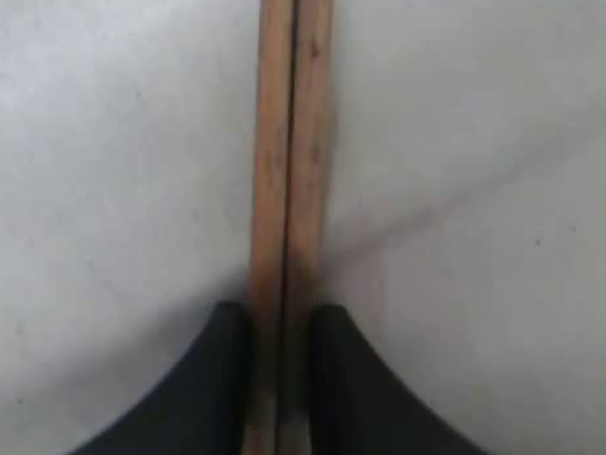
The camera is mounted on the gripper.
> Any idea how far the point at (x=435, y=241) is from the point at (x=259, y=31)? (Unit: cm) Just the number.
4.9
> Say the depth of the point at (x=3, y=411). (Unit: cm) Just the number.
12.6
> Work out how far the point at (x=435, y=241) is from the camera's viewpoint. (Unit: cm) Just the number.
12.0
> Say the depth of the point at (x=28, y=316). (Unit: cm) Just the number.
12.1
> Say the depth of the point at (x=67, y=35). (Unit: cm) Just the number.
10.6
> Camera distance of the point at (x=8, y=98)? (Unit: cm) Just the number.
10.9
